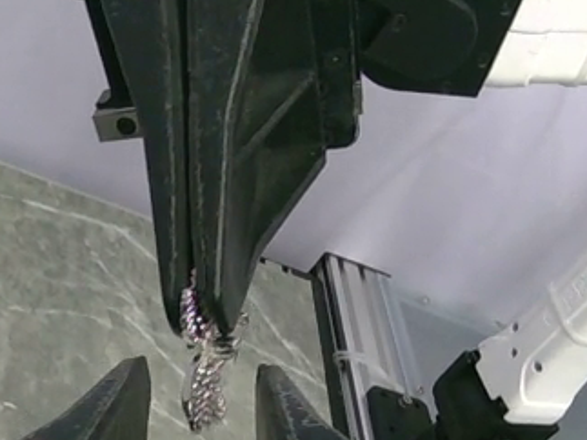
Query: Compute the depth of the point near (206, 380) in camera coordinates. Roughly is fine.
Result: 15cm
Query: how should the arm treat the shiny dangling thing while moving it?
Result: Move slowly, avoid snagging it
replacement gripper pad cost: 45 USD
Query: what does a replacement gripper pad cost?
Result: 45 USD
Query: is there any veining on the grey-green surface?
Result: Yes, it has pale marble-like veins running across it.
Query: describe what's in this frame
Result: Black gripper jaws pinch a shiny, silvery, chain-like item above a grey-green marbled surface, with a metal rail and white and black robot parts at the right.
